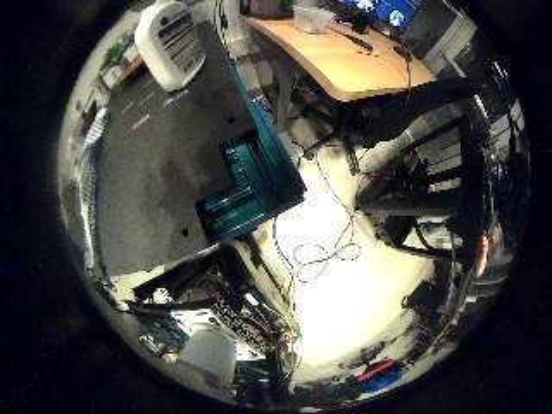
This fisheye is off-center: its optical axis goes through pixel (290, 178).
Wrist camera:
How far back from the lens is the point at (333, 242)?
Answer: 89.7 cm
What is the direct line distance between the point at (204, 244) and the point at (304, 111)?
Answer: 119.3 cm
From the viewpoint of this shot, is the point at (354, 171) under 230 cm away? True or false?
Answer: true
Need depth of the point at (304, 111) from the camera.
Answer: 109.3 cm
